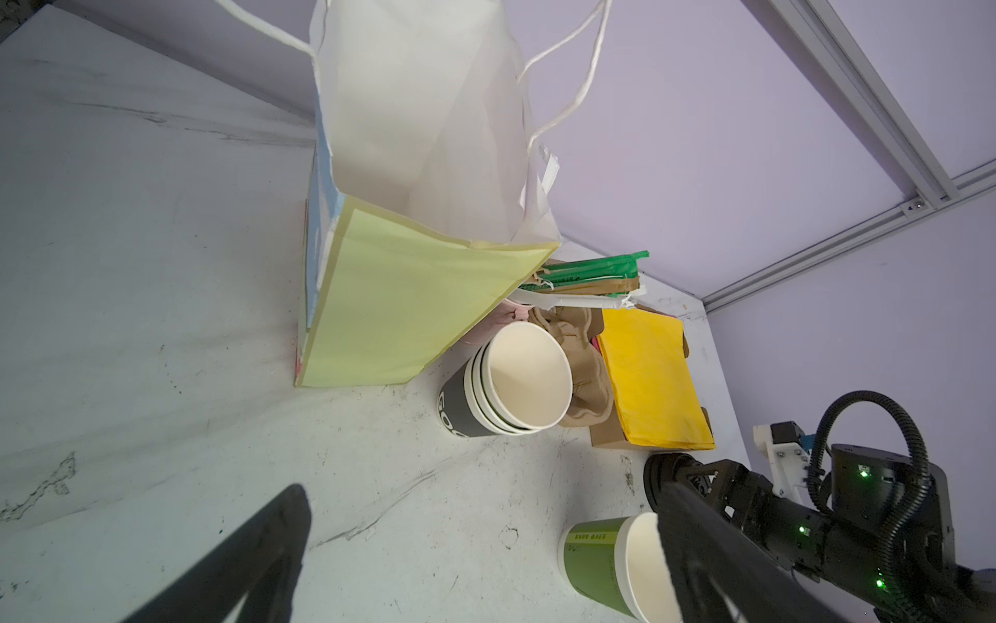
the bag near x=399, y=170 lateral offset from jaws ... Left by 96 millimetres
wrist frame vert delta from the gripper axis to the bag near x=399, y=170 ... Up by 38 millimetres
